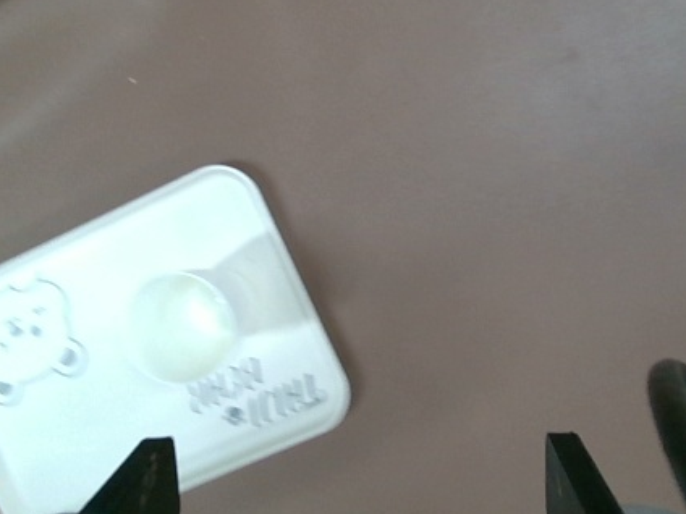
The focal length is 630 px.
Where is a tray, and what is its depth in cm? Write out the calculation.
Pixel: (41, 433)
Opposite edges: (72, 231), (193, 487)
Size in pixels = sqrt((193 - 72)^2 + (487 - 231)^2) = 283 px
Physical size: about 22.6 cm
Distance = focal length * physical size / size in pixels = 630 * 22.6 / 283 = 50.3 cm
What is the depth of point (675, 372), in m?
0.142
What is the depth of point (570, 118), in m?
0.459
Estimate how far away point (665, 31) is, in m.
0.449
